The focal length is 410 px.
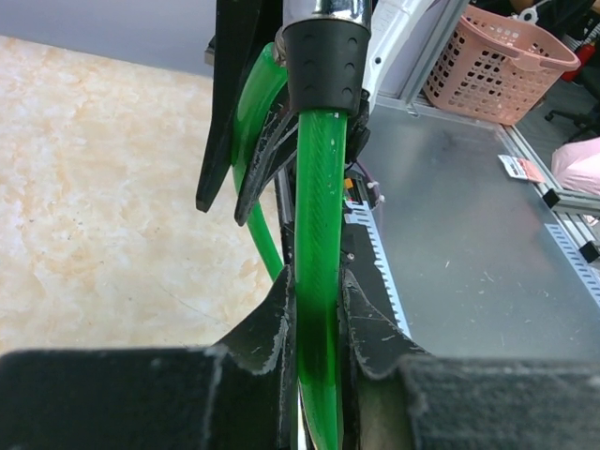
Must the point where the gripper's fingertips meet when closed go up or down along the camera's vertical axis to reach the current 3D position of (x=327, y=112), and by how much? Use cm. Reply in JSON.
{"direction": "up", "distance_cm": 4.8}

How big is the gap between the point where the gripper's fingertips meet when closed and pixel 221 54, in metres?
0.104

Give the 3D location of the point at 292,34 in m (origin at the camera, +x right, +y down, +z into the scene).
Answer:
(-0.002, -0.048, 0.102)

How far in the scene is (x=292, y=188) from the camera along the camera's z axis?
0.538 meters

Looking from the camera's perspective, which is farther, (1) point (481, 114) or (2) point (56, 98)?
(1) point (481, 114)

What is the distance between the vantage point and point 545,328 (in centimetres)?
51.1

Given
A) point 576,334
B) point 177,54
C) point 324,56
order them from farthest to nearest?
point 177,54, point 576,334, point 324,56

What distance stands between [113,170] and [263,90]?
0.380m

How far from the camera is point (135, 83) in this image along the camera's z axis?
61.2cm

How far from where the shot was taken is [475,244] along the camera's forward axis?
1.920ft

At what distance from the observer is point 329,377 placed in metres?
0.115

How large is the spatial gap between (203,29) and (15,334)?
1.801ft

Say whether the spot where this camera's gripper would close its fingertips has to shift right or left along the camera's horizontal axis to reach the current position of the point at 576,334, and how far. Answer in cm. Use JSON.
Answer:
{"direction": "right", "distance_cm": 36.3}

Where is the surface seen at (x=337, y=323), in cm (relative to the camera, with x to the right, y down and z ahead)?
(1.1, 2.8, 11.6)

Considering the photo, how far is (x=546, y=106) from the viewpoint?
3496 millimetres

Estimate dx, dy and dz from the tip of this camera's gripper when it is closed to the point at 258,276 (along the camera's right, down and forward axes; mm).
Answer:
(-52, 37, 298)

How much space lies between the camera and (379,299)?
46.3cm

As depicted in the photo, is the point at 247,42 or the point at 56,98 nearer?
the point at 247,42

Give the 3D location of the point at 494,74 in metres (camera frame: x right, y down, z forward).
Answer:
(0.388, -0.300, 0.785)

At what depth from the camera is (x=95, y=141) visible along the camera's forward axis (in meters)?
0.511

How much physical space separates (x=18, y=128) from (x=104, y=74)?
0.166m

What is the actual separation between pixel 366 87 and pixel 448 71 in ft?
1.464

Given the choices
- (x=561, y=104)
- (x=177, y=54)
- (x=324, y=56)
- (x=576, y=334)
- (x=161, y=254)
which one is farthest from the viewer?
(x=561, y=104)

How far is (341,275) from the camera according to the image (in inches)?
5.06

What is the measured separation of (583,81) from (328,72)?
395.2cm

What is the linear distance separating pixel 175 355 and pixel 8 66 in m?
0.683

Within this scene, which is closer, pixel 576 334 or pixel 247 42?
pixel 247 42
